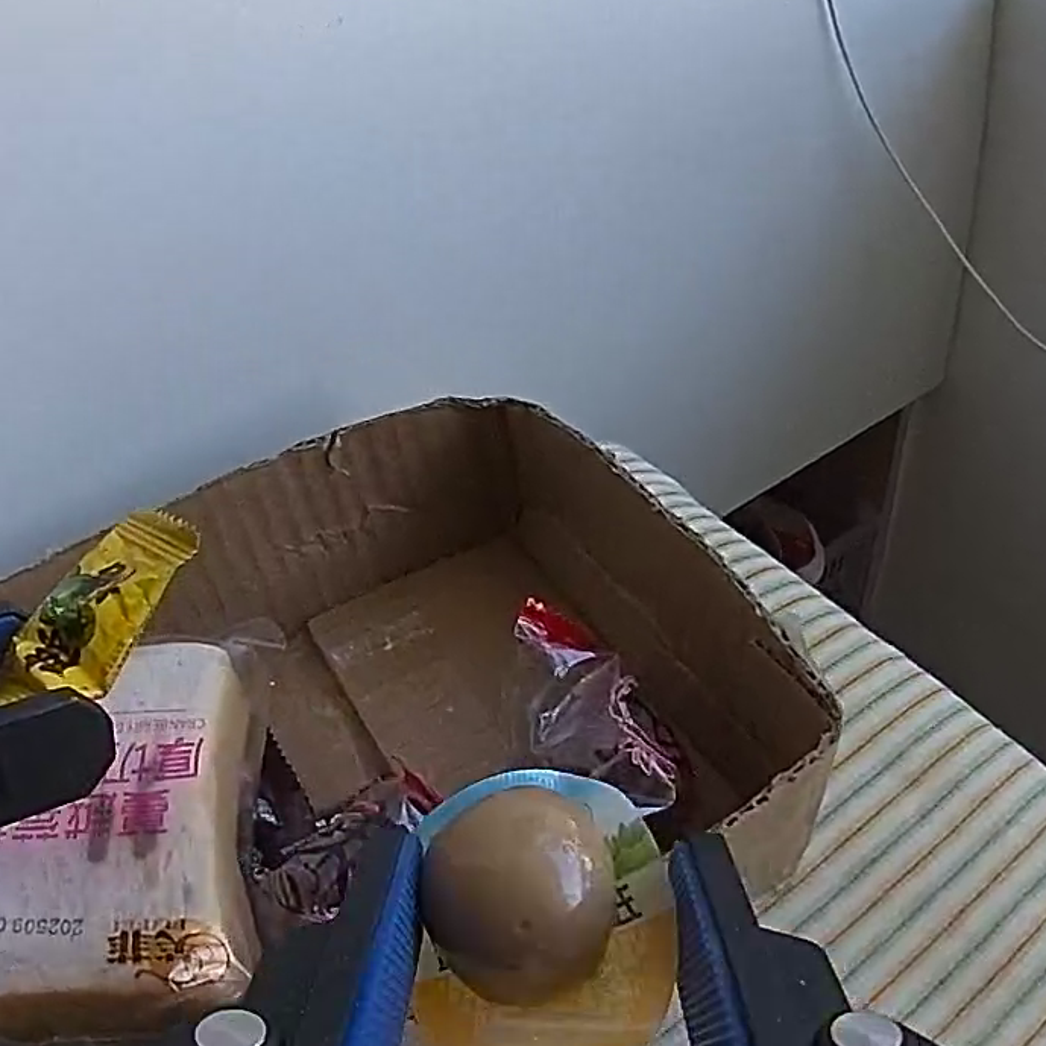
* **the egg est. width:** 2.5cm
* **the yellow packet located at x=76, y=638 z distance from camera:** 14.1cm
